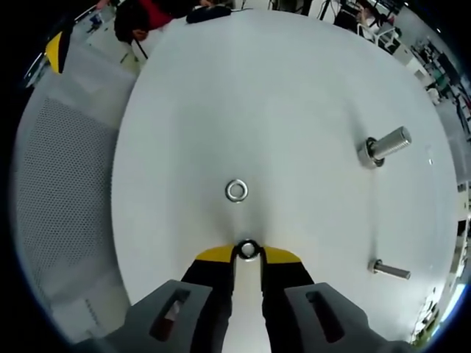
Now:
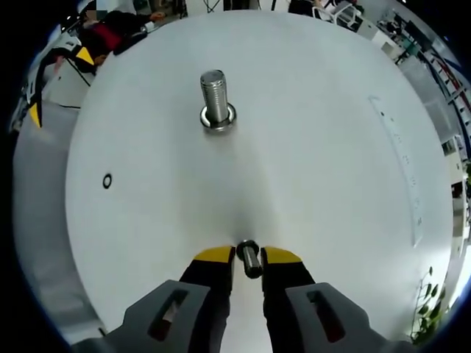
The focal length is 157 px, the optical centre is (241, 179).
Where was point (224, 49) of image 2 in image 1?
[342, 68]
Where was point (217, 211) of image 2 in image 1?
[364, 237]
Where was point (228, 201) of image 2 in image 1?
[371, 229]
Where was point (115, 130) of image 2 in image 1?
[236, 115]
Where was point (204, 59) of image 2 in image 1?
[330, 72]
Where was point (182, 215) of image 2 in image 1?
[341, 242]
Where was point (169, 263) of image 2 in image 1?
hidden
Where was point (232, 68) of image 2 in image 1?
[358, 95]
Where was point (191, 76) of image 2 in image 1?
[328, 87]
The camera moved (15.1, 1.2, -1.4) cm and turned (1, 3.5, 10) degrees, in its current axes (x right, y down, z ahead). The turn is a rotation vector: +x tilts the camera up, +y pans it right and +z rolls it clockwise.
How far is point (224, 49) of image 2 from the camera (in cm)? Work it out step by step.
Match in image 1: (342, 68)
Lens distortion: too large to triangulate
Depth ≈ 19.4 cm
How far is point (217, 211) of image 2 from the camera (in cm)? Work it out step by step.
Match in image 1: (364, 237)
Lens distortion: too large to triangulate
Depth ≈ 13.8 cm
